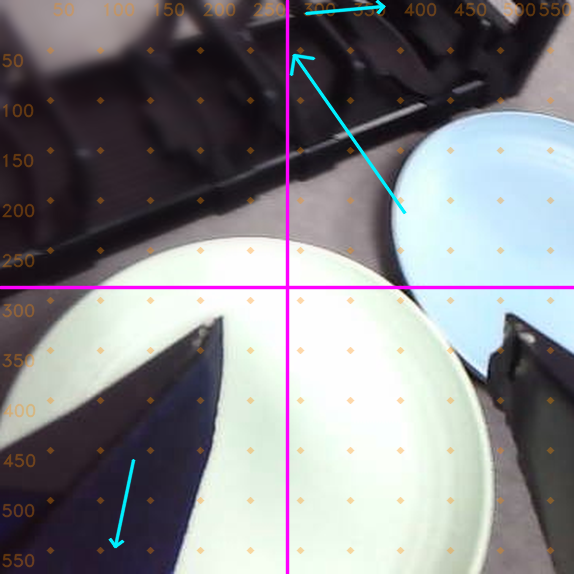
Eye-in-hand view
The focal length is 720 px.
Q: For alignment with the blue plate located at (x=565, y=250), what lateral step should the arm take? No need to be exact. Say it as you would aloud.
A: Right by twelve centimetres
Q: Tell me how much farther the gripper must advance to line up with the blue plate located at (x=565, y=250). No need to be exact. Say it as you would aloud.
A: Twenty-seven centimetres
